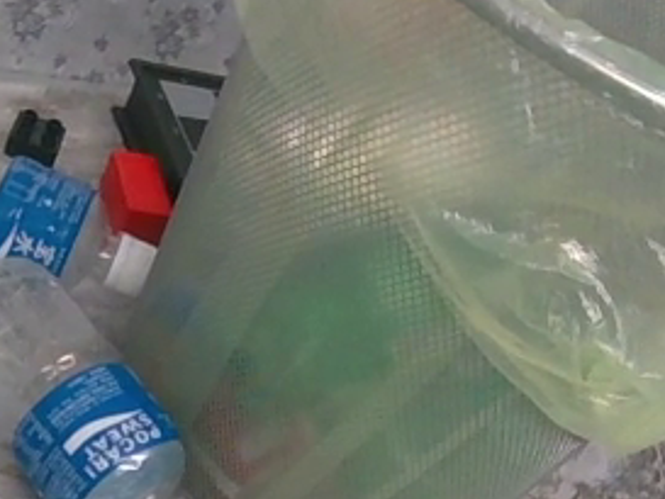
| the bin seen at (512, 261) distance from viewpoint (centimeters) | 29.8 |
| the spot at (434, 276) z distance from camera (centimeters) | 32.1 |
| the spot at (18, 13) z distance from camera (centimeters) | 67.2 |
